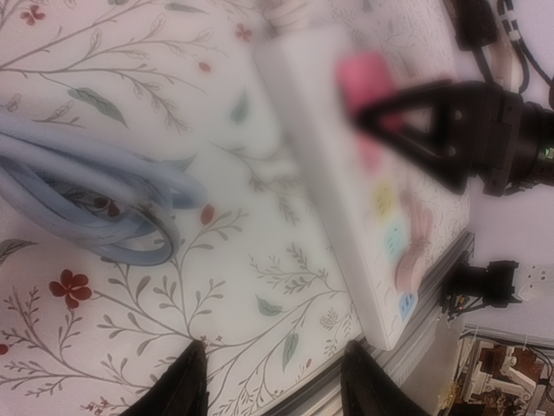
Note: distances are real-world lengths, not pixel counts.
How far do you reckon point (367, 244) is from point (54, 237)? 203 millimeters.
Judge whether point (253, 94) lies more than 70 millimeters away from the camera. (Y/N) Y.
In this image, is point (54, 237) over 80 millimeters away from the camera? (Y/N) Y.
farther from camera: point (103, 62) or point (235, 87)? Point (235, 87).
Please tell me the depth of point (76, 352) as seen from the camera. 109 millimeters.
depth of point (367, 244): 217 millimeters.
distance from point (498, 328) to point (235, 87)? 912 millimeters.
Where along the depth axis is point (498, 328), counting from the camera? 626 millimeters.
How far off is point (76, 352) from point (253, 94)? 179 millimeters.
